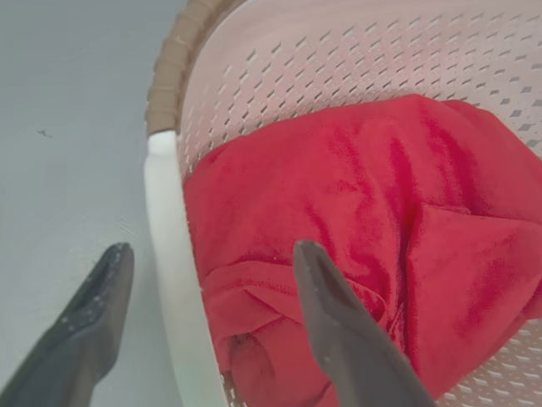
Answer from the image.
Operator: Say the depth of the spot at pixel (499,311). Answer in meters.
Robot: 0.256 m
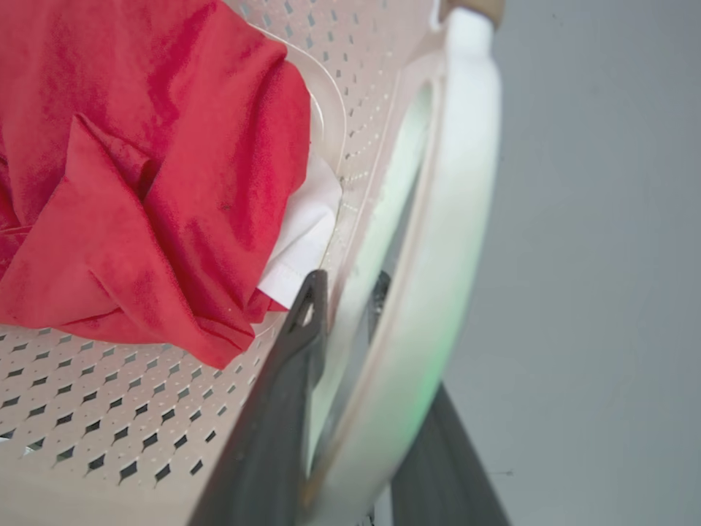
Operator: Say the depth of the red garment at (93,183). Answer in meters.
Robot: 0.165 m
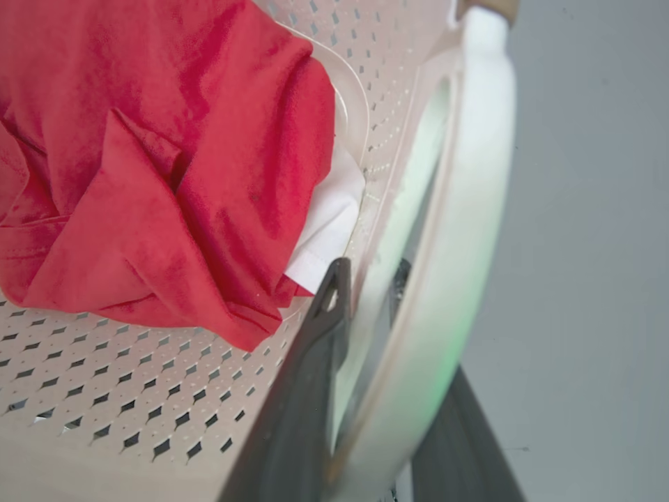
Operator: Say the depth of the spot at pixel (536,123). Answer in meters.
Robot: 0.409 m
